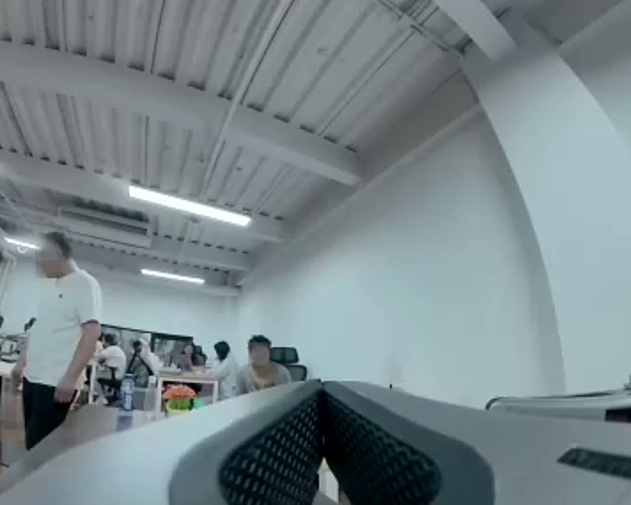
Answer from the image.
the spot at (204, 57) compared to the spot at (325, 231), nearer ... spot at (204, 57)
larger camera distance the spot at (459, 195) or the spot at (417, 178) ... spot at (417, 178)
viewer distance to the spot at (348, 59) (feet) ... 5.7
